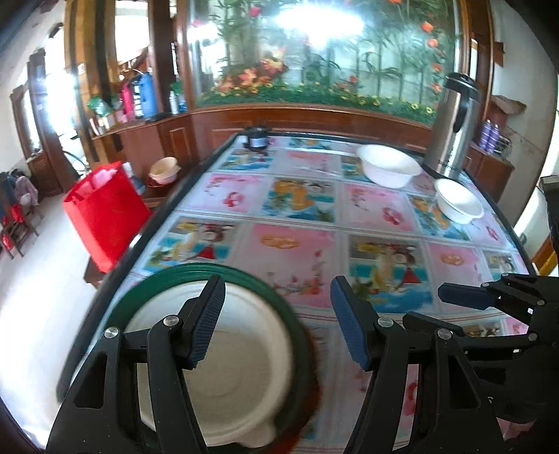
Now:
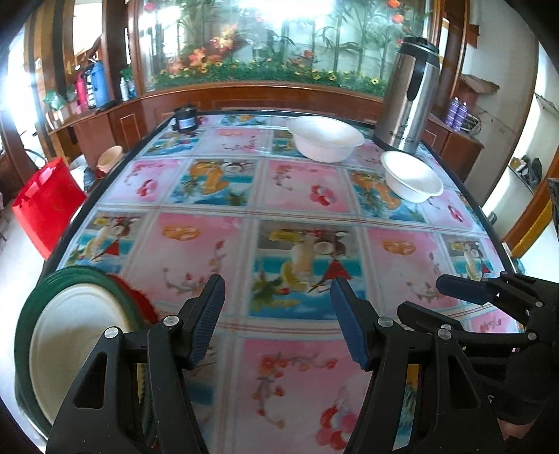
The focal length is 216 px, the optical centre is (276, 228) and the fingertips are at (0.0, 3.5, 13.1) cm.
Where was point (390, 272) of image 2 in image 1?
[448, 279]
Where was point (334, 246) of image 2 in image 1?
[407, 257]
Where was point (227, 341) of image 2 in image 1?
[335, 332]
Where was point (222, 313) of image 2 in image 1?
[328, 309]
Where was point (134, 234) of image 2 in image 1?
[230, 240]
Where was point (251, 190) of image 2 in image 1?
[335, 209]
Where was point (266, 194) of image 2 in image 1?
[348, 213]
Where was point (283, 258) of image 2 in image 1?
[370, 266]
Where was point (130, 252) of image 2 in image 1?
[228, 256]
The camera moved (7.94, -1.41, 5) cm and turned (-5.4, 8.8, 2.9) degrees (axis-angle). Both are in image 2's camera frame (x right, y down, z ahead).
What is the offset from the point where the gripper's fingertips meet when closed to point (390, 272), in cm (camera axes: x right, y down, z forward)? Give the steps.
Match in image 1: (448, 279)
Lens distortion: too large to triangulate
Depth ≈ 23.1 cm
Right of the camera ≈ 13.8 cm
Down from the camera ≈ 5.4 cm
From the fingertips = (right, down, depth) − fingertips = (13.8, 5.4, 23.1) − (0.0, 3.5, 13.1) = (13.8, 1.9, 10.0) cm
Between the fingers? no
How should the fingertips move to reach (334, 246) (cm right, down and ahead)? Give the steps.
Match in image 1: (407, 257)
Lens distortion: too large to triangulate
Depth ≈ 25.4 cm
Right of the camera ≈ 7.0 cm
Down from the camera ≈ 2.1 cm
From the fingertips = (right, down, depth) − fingertips = (7.0, 2.1, 25.4) − (0.0, 3.5, 13.1) = (7.0, -1.4, 12.3) cm
Between the fingers? no
